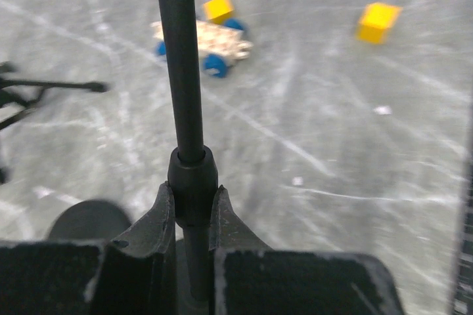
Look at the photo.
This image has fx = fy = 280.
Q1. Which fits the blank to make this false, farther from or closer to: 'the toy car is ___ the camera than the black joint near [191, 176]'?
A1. closer to

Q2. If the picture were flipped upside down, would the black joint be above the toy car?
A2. yes

